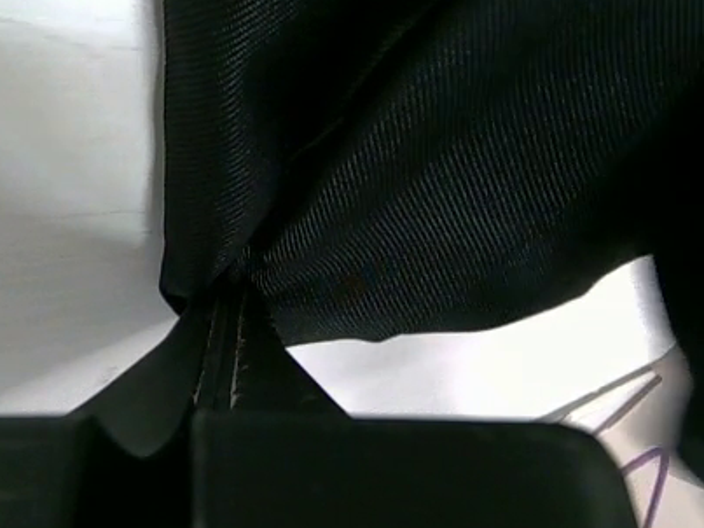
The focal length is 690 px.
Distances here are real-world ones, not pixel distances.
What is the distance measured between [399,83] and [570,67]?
0.038 m

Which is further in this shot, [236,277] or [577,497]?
[236,277]

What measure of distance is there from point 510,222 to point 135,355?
0.090 meters

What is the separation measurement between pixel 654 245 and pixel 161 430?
0.446ft

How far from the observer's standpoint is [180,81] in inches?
4.38

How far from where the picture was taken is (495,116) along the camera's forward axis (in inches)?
5.62

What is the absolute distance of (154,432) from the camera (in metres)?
0.072

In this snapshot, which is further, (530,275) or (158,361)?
(530,275)

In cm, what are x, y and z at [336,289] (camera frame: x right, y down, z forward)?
(-0.4, 0.6, 15.8)

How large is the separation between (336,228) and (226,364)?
0.054 m

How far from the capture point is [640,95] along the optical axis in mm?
149

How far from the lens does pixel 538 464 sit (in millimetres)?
35

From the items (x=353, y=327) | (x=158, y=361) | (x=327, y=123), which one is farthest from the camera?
(x=353, y=327)

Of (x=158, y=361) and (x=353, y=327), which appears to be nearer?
(x=158, y=361)

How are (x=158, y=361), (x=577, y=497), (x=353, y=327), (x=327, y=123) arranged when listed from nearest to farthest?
(x=577, y=497)
(x=158, y=361)
(x=327, y=123)
(x=353, y=327)

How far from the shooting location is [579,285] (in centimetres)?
18.2

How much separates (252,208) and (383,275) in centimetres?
4.0

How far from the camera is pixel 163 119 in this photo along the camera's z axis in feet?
0.376

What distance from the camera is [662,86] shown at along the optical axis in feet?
0.491

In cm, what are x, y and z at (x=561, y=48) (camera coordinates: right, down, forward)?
(4.1, -4.3, 13.9)

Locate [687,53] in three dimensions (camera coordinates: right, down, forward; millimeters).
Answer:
(68, -43, 147)

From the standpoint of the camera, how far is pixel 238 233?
133mm
